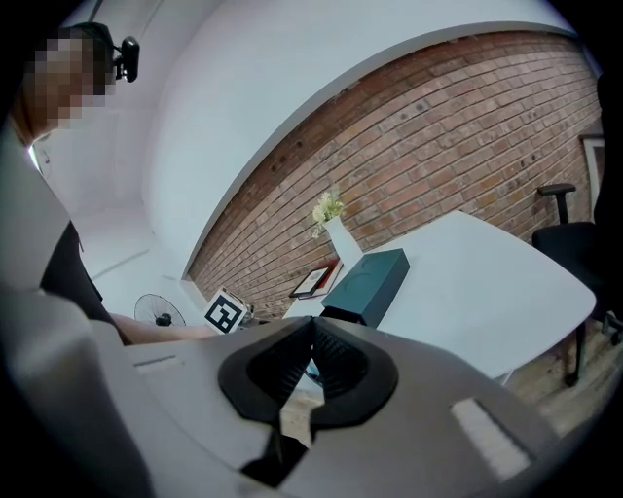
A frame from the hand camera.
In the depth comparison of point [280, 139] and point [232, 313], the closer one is point [232, 313].
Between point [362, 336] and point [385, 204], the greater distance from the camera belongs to point [385, 204].
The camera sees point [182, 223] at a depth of 1.101m.
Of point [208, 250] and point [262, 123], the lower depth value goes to point [262, 123].
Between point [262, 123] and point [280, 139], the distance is 0.115m.
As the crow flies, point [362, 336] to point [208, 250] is 1.667m.
